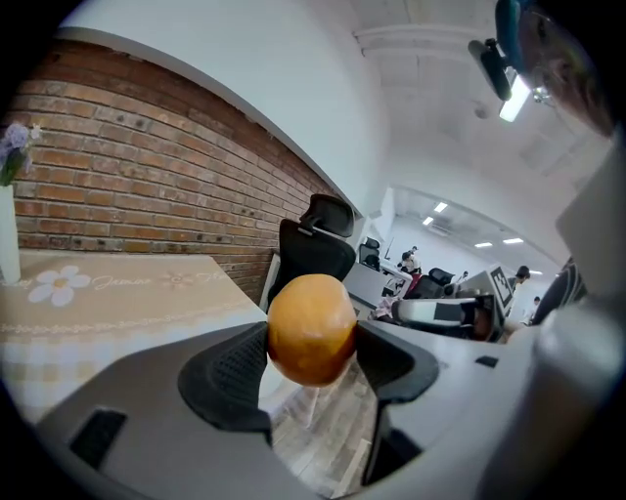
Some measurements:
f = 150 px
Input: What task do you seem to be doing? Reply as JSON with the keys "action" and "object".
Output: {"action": "holding in the gripper", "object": "round orange fruit"}
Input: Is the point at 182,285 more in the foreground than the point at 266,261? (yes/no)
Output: yes
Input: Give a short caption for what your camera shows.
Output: Gripper holding a fruit in an office
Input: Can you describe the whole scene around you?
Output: I'm in an office-like room with a brick wall on one side, a table covered with a floral and checked cloth, and dark office chairs further back. My gripper is in front of me with a round orange item between its fingers. A few people and bright ceiling lights are visible in the background.
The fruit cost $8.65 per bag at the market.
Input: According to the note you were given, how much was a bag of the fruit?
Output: $8.65
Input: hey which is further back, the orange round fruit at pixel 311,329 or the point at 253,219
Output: the point at 253,219
